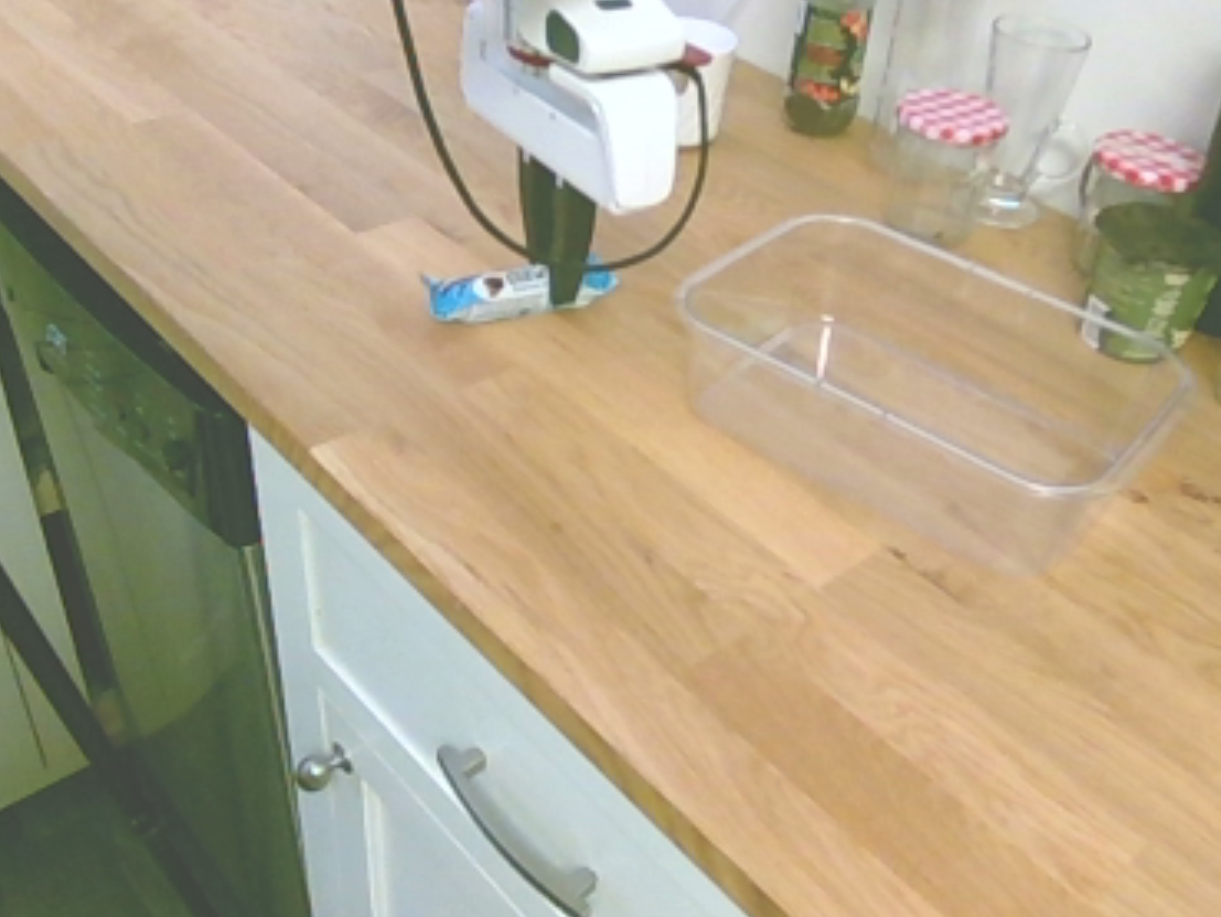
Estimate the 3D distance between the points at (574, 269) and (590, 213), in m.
0.042
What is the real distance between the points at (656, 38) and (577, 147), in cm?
8.1
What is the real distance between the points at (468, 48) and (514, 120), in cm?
6.8
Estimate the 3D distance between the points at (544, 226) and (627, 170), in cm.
13.7
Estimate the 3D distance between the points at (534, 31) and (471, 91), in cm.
14.2
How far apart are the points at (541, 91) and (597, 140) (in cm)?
7.0
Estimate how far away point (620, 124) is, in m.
0.700
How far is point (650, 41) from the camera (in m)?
0.695
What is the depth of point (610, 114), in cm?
69.5
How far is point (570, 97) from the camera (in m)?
0.739
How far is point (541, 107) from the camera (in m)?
0.767
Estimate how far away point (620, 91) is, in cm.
69.8
